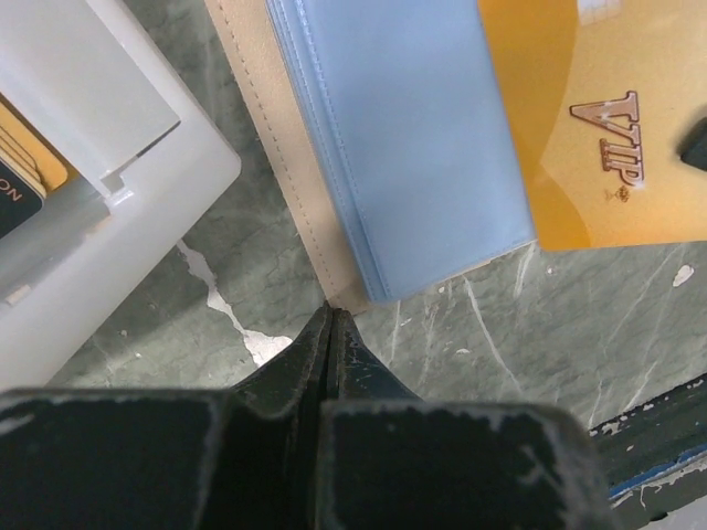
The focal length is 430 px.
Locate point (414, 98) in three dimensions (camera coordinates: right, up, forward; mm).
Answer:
(16, 45, 114)

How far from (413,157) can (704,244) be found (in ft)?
0.475

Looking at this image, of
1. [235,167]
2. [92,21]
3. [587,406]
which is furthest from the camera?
[587,406]

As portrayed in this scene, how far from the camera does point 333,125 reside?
0.367 feet

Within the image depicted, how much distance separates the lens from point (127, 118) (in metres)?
0.075

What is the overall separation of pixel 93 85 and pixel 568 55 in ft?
0.359

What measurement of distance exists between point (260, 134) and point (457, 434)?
0.107 m

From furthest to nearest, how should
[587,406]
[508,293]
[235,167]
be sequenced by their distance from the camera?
[587,406] > [508,293] > [235,167]

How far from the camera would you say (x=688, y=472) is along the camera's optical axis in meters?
0.252

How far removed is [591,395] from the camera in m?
0.208

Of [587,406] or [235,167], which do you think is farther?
[587,406]

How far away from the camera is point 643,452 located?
240mm

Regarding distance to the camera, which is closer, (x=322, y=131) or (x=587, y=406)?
(x=322, y=131)

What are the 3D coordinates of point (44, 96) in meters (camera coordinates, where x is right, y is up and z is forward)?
(-0.048, 0.027, 0.067)

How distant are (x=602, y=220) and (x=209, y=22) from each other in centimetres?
12.5

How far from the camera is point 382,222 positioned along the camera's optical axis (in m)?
0.127

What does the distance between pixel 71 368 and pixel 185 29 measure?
109mm

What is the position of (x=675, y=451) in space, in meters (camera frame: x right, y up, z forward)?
(0.186, -0.105, 0.246)

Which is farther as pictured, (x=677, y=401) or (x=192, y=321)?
(x=677, y=401)

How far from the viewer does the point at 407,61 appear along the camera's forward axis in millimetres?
109

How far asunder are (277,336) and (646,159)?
124mm

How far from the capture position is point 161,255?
77mm

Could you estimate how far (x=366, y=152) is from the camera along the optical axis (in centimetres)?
11.7
